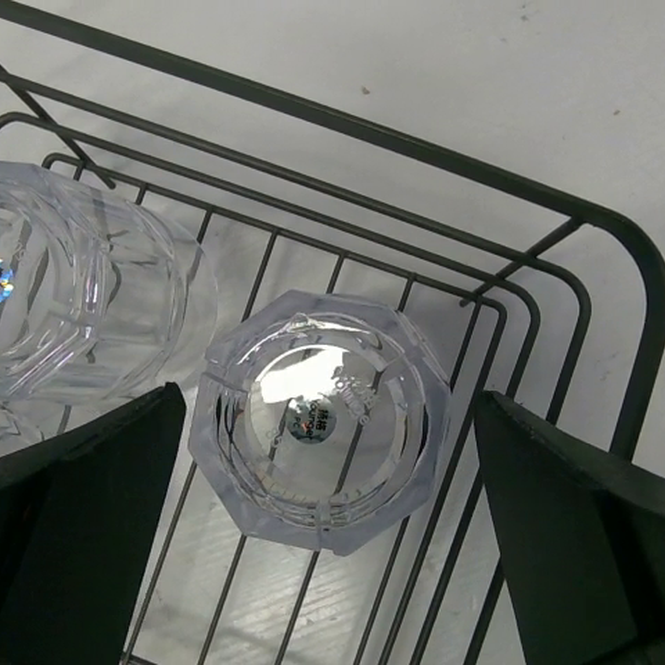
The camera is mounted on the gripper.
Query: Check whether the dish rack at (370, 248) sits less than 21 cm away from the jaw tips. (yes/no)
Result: Yes.
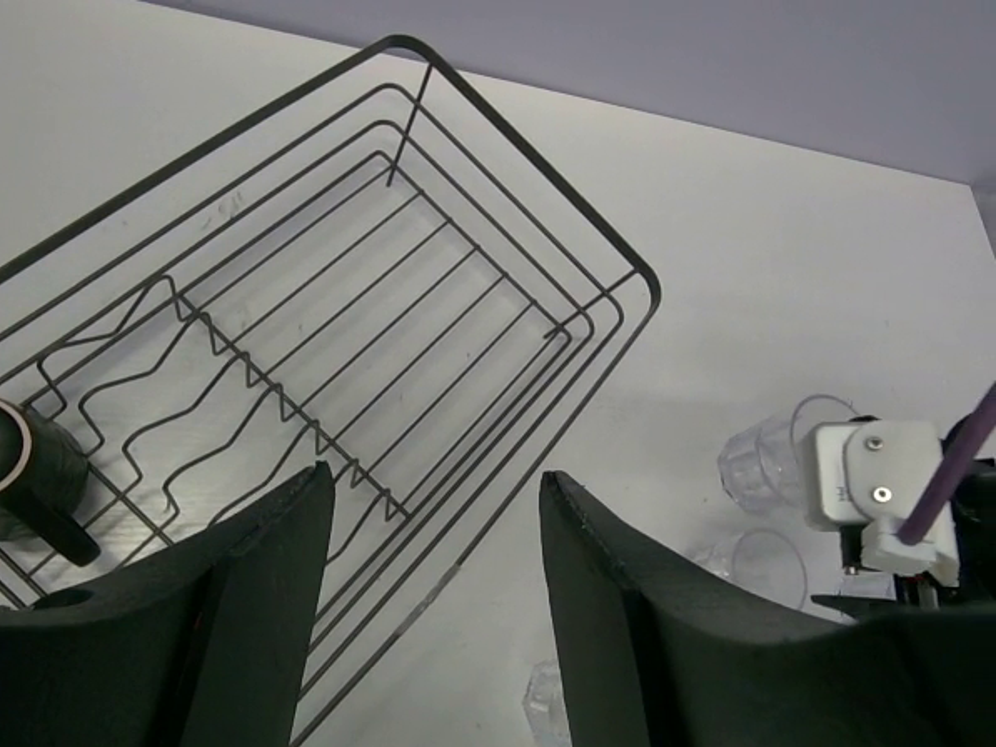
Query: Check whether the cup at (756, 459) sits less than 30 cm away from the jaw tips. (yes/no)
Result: No.
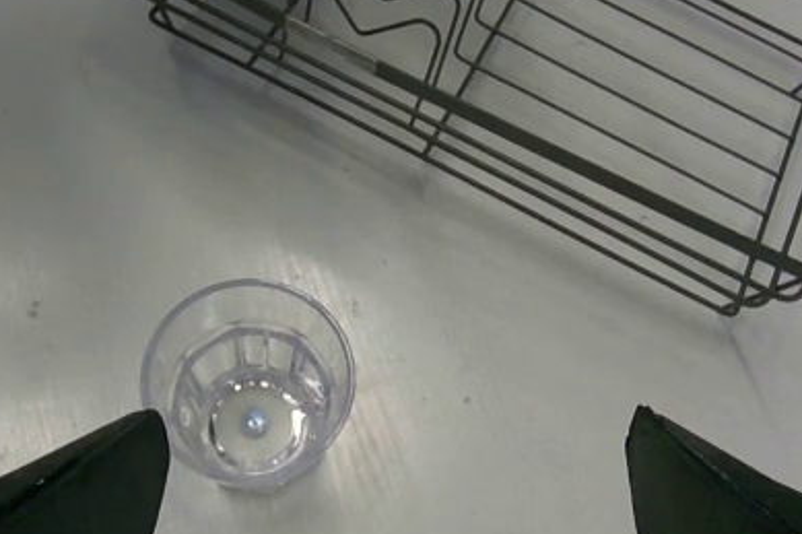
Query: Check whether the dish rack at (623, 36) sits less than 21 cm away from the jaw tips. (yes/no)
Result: No.
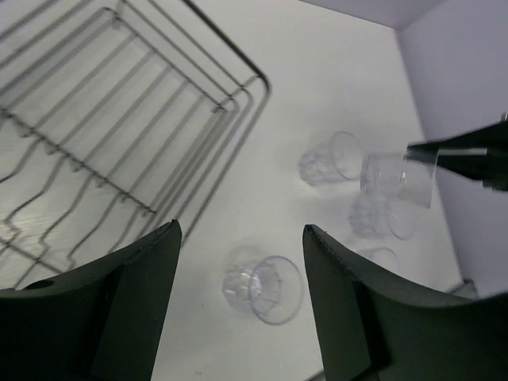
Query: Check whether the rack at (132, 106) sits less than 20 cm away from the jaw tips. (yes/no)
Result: No.
